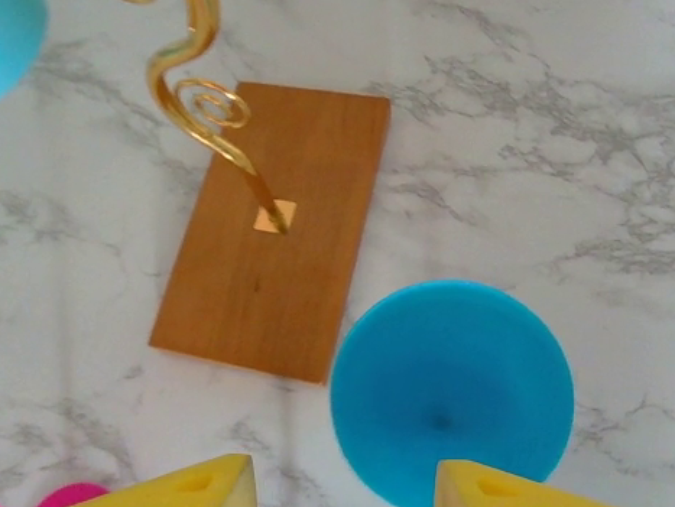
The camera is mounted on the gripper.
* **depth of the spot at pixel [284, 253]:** 0.38 meters.
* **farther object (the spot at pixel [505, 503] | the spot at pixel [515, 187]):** The spot at pixel [515, 187].
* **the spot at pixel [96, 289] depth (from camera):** 0.41 meters.
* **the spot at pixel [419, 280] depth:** 0.38 meters.
